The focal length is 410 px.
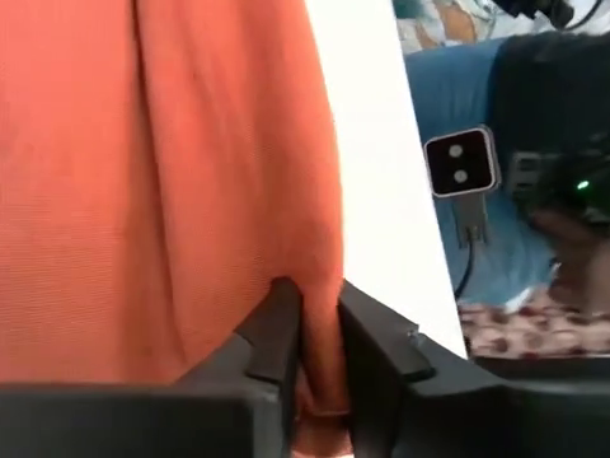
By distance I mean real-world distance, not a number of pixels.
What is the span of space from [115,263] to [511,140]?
0.714m

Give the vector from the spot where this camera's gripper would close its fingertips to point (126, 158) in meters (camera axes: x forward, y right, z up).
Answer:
(0.010, -0.056, 0.041)

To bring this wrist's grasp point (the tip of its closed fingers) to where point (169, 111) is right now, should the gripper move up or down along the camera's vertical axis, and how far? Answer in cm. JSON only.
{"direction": "up", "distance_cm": 5.6}

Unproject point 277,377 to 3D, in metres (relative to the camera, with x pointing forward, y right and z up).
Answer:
(0.060, -0.004, -0.022)

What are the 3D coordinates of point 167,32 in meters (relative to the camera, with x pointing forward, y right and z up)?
(0.126, -0.043, 0.062)

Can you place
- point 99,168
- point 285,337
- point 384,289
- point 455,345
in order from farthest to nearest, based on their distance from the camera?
point 455,345, point 384,289, point 99,168, point 285,337

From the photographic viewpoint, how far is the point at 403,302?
0.254m

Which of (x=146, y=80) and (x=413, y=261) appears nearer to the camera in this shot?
(x=146, y=80)

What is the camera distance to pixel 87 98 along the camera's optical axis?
0.367ft

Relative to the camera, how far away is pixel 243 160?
0.120 m

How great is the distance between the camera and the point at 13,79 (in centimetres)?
9.8

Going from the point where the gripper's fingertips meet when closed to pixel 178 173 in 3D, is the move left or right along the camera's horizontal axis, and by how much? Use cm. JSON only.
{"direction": "left", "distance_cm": 4.1}

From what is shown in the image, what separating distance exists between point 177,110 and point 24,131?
4.2 cm

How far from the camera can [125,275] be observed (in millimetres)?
114

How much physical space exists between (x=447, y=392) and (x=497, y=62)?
795 mm

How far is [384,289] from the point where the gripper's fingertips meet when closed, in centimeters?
13.5

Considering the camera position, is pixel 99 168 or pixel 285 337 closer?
pixel 285 337

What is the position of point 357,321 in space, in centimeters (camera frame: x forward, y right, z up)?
(8.2, 1.0, -1.8)

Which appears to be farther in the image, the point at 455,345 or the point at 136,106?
the point at 455,345

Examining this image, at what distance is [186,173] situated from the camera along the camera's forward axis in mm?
123

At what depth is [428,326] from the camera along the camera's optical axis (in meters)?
0.278

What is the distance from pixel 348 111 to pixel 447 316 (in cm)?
16.9

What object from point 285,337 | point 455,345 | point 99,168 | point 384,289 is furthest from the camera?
point 455,345

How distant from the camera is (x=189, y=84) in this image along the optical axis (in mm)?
125

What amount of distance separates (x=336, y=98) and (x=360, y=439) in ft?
0.593

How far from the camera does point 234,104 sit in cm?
12.1
